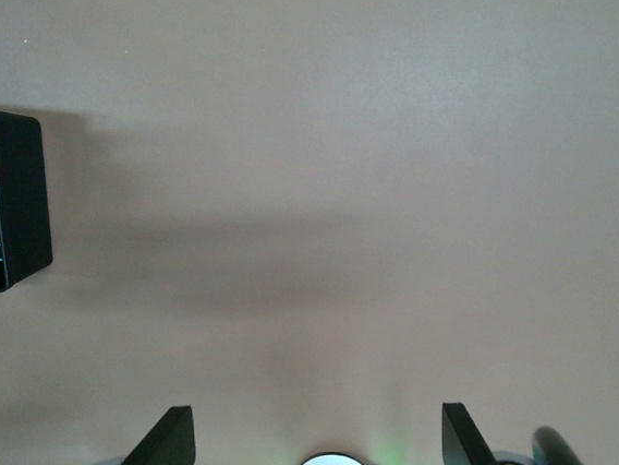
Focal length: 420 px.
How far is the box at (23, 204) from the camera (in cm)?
57.3
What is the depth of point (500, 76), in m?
0.57
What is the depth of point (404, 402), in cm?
70.9
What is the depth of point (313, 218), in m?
0.63
